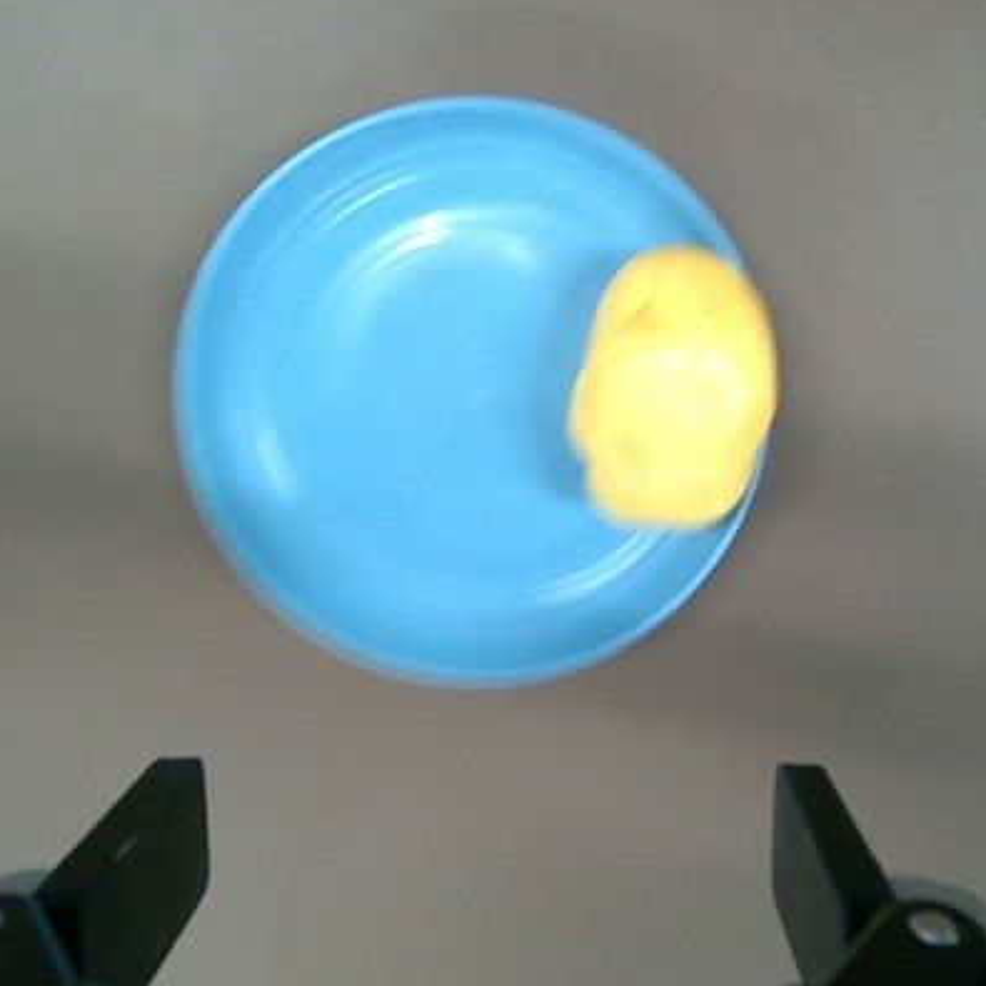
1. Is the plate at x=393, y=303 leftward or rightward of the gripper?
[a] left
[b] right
a
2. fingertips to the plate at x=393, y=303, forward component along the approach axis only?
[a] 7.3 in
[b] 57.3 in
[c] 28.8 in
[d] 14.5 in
a
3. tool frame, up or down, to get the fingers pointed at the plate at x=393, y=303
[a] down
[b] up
b
